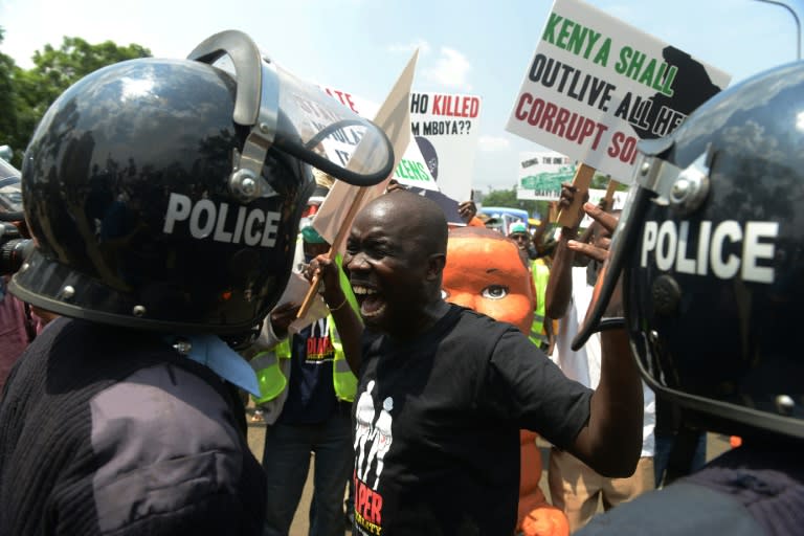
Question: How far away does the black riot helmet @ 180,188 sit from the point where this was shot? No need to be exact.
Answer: Depth: 86 cm.

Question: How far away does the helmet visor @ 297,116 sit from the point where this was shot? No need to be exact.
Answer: Depth: 94 cm.

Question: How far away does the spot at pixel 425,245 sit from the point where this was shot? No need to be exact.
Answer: Depth: 121 cm.

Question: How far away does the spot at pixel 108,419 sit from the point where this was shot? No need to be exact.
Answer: Depth: 78 cm.

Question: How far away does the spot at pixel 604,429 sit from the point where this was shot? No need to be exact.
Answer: Depth: 95 cm.

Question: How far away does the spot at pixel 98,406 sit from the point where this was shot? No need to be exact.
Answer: Depth: 79 cm.

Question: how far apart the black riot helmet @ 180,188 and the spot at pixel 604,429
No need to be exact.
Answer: roughly 50 cm

